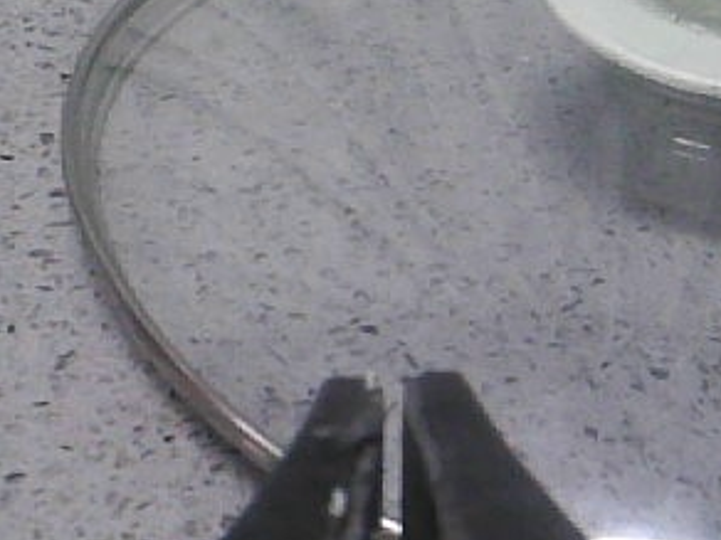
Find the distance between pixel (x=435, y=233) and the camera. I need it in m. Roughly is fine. 0.22 metres.
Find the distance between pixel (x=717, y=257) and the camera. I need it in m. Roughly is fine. 0.23 metres.
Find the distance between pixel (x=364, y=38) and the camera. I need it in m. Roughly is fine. 0.28 metres.
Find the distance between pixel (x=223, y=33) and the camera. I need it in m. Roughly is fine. 0.27 metres.
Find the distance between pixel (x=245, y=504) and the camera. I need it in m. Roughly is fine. 0.17 metres.
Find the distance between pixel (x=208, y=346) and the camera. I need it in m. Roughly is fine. 0.20 metres.
